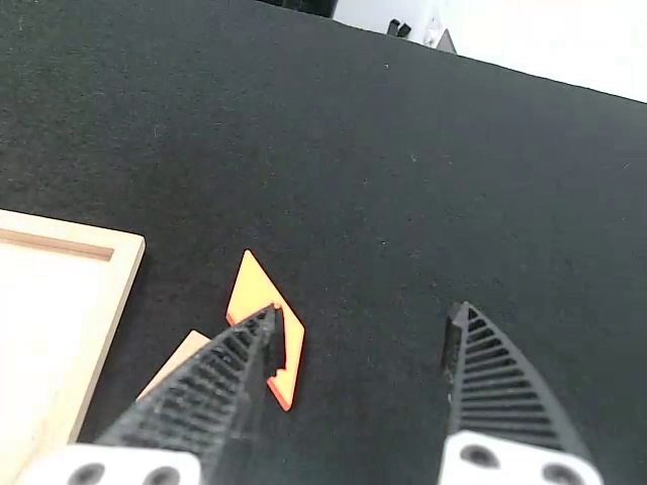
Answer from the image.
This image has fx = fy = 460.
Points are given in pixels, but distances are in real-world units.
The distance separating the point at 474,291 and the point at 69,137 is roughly 221 millimetres.
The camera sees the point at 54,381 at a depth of 169 millimetres.
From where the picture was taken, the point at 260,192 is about 241 millimetres away.
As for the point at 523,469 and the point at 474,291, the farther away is the point at 474,291.
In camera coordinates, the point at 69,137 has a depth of 236 millimetres.
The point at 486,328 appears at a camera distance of 119 millimetres.
